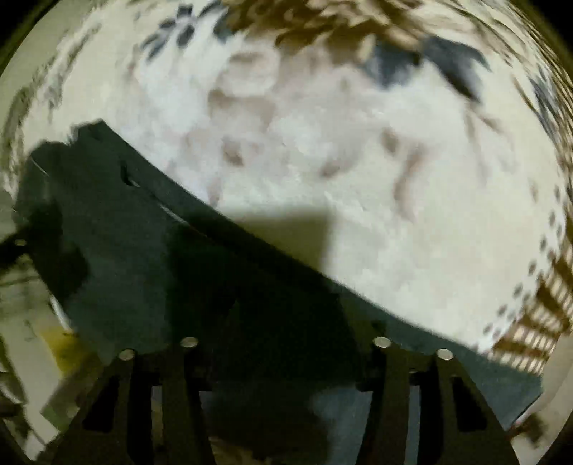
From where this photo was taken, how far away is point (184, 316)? 0.126 meters
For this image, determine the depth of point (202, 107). 0.115 meters
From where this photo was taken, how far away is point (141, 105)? 0.126 meters
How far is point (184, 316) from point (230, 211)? 0.074 meters
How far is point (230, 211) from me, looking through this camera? 0.128 meters
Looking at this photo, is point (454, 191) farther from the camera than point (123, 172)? Nope
